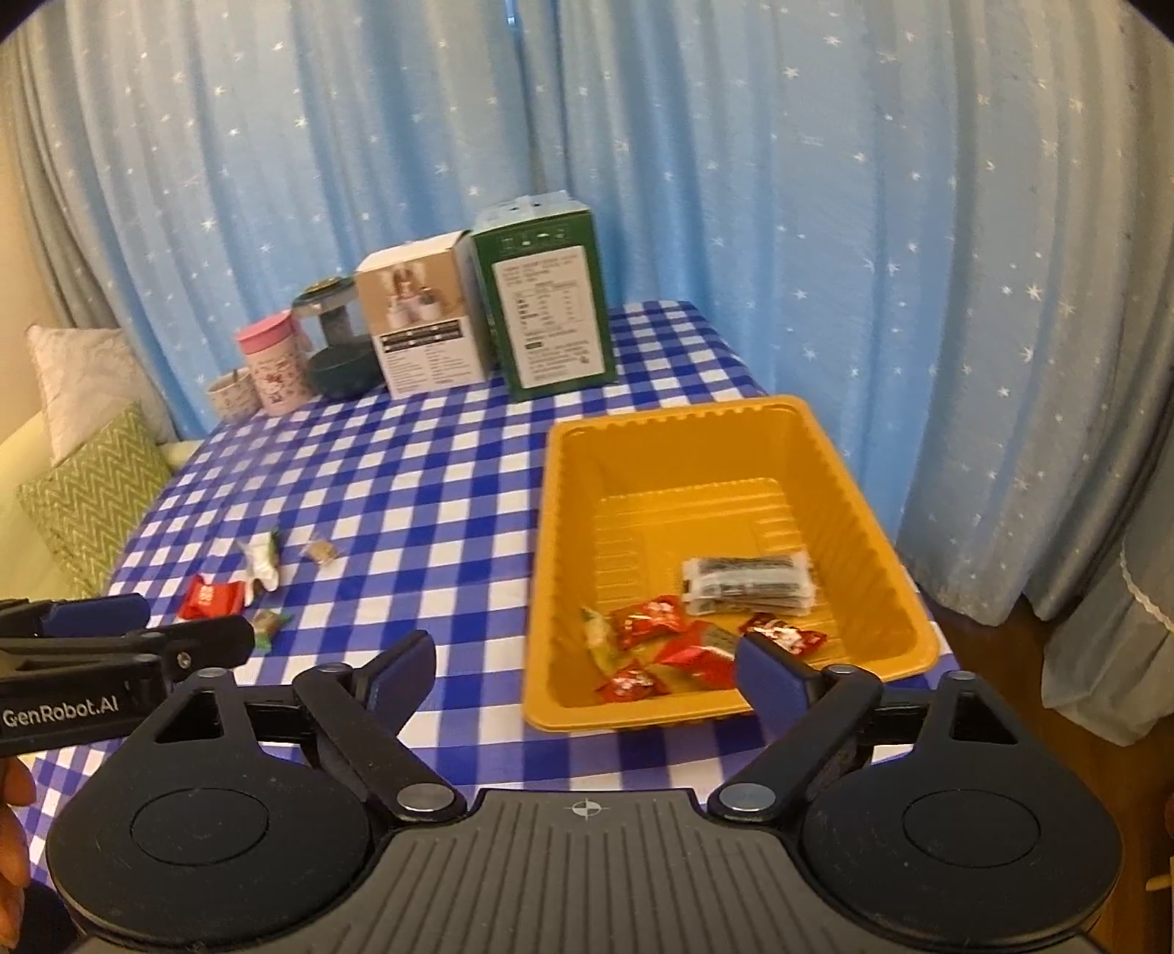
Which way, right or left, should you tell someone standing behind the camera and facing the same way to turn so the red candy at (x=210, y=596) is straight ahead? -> left
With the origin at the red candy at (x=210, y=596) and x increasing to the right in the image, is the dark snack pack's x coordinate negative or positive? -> positive
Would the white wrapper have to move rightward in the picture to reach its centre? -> yes
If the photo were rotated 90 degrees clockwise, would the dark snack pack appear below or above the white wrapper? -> below
